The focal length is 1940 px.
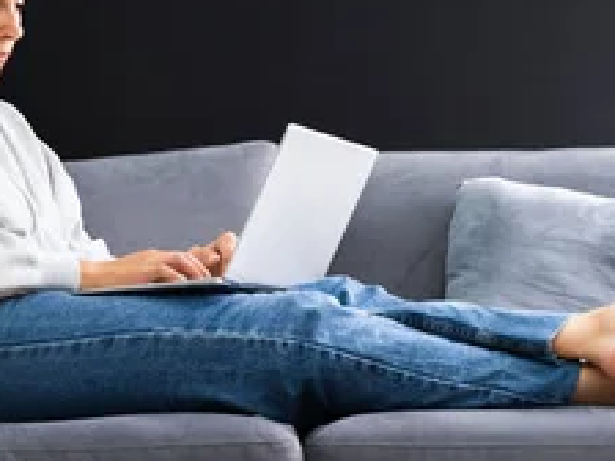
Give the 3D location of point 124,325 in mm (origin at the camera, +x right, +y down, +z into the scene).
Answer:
(-225, 117, 2396)

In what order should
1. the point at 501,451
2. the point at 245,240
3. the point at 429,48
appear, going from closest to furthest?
1. the point at 501,451
2. the point at 245,240
3. the point at 429,48

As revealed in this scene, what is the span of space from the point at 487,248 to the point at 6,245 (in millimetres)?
776

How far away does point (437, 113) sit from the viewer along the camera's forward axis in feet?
11.2

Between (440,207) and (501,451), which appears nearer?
(501,451)

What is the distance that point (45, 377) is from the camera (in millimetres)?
2395

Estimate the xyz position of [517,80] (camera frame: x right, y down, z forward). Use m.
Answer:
(0.37, -0.26, 3.42)

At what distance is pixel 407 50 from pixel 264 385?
1203 millimetres

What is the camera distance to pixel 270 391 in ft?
7.78

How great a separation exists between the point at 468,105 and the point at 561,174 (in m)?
0.40

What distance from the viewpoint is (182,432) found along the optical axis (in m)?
2.29

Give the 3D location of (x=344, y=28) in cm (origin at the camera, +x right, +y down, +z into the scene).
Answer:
(6, -35, 344)

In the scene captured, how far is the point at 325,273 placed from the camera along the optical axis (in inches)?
116

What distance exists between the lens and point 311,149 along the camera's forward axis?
2912mm

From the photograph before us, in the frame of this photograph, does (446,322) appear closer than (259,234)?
Yes

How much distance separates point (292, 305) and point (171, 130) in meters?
1.07

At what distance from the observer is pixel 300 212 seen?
2906mm

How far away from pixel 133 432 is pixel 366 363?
11.7 inches

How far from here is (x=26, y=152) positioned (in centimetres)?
283

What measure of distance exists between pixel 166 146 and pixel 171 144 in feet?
0.04

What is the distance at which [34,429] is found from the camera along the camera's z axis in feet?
7.62

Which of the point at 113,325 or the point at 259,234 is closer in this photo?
the point at 113,325

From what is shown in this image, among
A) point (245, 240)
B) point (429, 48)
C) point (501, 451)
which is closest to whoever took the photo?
point (501, 451)
